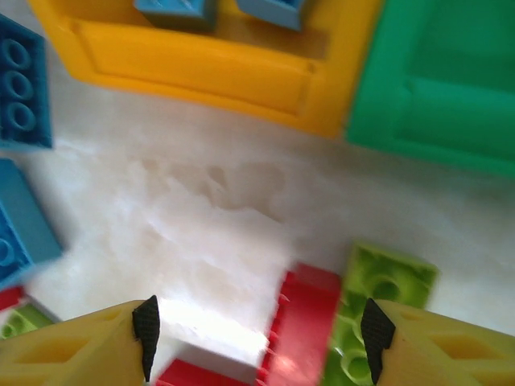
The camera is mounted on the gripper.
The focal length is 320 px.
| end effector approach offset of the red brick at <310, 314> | 1.9cm |
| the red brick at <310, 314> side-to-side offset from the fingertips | 1.9cm right |
